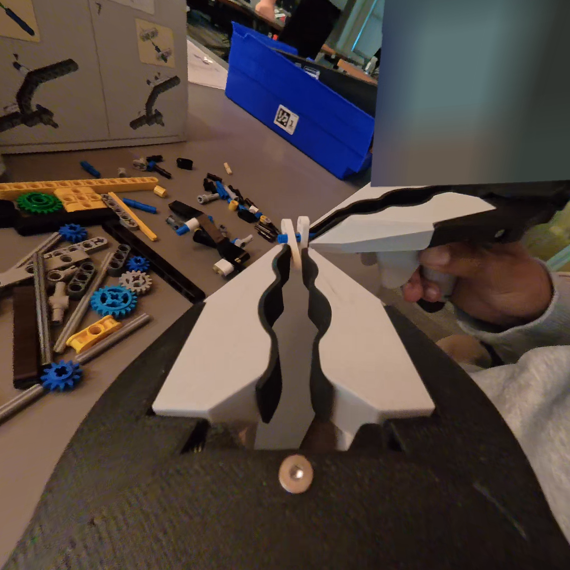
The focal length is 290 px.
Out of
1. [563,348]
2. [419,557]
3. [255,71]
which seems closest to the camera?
[419,557]

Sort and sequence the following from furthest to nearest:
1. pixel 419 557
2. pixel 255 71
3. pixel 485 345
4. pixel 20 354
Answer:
pixel 255 71 > pixel 485 345 > pixel 20 354 > pixel 419 557

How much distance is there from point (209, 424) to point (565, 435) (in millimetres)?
187

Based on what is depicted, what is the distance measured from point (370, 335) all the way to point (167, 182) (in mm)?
257

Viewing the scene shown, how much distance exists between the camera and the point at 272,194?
1.121 feet

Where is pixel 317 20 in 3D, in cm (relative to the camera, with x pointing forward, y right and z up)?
(197.6, 23.9, 187.6)

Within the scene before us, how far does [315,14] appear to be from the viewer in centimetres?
193.5

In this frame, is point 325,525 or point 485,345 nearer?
point 325,525

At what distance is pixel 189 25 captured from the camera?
11.202ft

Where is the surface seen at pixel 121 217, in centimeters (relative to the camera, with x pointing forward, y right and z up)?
(21.7, -11.8, 5.0)

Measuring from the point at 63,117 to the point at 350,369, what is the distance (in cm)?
28.7

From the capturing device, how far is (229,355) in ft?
0.258

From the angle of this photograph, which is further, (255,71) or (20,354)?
(255,71)

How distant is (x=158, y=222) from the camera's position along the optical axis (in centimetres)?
23.3

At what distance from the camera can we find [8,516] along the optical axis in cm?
10.7

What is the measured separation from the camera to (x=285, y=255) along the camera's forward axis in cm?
12.7

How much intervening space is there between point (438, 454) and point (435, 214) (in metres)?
0.126

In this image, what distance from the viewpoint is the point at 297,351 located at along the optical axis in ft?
0.671

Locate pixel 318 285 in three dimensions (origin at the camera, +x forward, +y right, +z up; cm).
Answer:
(10.5, 1.3, 0.0)

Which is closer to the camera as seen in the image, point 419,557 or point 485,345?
point 419,557

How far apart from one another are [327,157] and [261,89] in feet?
0.515

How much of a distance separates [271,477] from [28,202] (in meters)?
0.223

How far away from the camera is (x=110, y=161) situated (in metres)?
0.258
